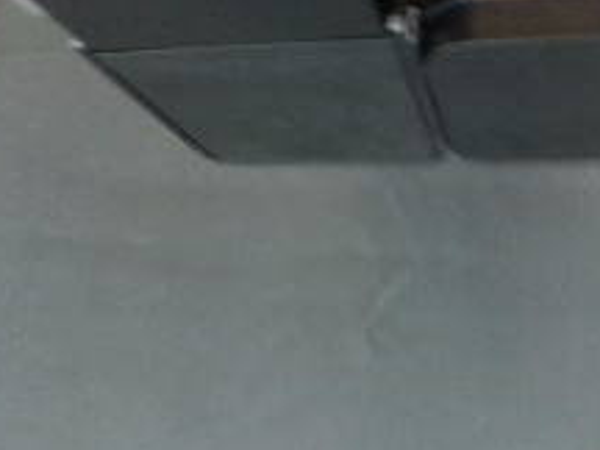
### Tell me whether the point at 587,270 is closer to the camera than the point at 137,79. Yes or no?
no

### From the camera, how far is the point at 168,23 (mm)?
around 279 mm

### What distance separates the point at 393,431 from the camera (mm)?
around 455 mm

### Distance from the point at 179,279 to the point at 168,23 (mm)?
around 261 mm

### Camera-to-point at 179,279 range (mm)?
around 518 mm

